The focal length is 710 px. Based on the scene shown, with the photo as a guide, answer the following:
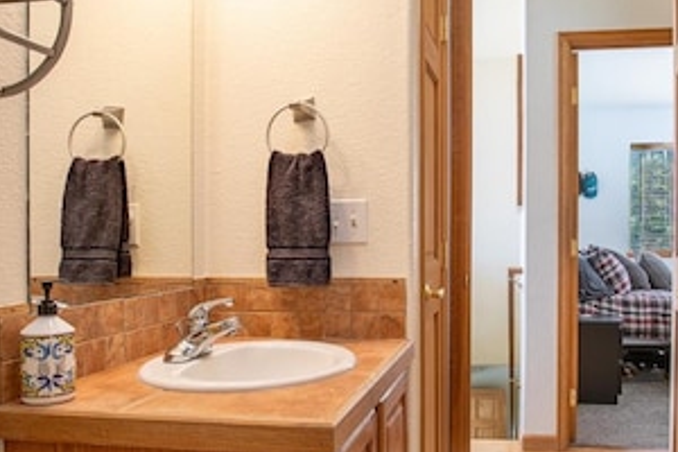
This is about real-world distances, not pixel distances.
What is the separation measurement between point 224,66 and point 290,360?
2.66ft

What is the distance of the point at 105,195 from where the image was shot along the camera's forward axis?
5.29ft

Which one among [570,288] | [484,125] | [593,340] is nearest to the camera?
[570,288]

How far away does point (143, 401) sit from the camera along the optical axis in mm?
1333

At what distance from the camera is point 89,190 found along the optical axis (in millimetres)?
1560

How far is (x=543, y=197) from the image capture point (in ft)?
11.1

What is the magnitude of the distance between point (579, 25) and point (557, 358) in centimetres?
163

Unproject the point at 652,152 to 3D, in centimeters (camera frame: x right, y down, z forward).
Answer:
(318, -74, 688)

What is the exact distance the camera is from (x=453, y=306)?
8.76ft

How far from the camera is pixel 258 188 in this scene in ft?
6.45

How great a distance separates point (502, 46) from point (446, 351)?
3.39 m

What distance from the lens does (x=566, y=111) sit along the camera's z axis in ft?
11.0

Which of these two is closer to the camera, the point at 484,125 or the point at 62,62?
the point at 62,62

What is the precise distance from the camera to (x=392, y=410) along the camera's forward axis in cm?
167

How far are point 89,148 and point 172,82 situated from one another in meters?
0.37

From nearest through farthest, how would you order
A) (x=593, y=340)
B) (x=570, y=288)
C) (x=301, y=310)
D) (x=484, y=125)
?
1. (x=301, y=310)
2. (x=570, y=288)
3. (x=593, y=340)
4. (x=484, y=125)

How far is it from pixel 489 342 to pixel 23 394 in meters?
4.65

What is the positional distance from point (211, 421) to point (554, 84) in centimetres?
272

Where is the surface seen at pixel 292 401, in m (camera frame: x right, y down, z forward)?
(-0.08, 0.30, 1.31)

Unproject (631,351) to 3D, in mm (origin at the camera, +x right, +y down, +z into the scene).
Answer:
(2101, 891, 5010)

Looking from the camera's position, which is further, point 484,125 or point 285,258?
point 484,125

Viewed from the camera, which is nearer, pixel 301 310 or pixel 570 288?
pixel 301 310

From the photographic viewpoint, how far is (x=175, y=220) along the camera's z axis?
1.89 metres
